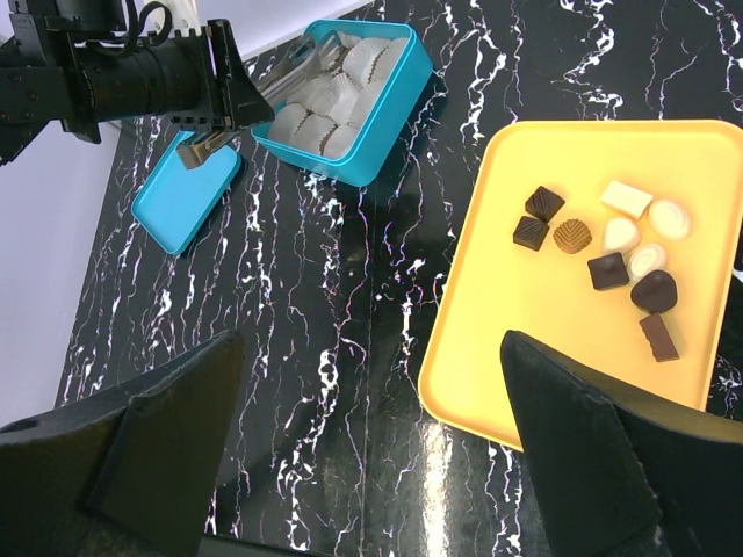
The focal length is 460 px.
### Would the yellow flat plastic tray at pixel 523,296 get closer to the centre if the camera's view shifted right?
yes

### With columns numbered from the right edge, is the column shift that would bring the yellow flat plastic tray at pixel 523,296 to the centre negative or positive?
positive

